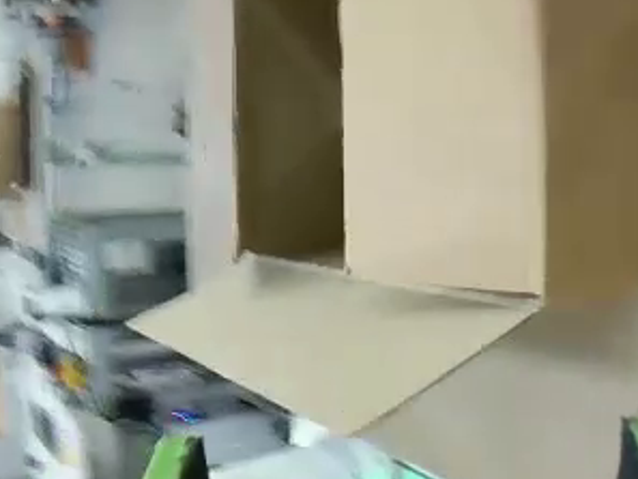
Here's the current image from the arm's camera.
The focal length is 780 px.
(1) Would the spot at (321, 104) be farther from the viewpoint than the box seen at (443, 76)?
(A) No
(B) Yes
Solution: B
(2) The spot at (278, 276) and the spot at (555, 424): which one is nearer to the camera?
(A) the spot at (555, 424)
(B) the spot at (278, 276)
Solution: A
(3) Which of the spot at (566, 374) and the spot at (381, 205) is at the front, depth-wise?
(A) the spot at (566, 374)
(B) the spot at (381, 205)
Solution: B
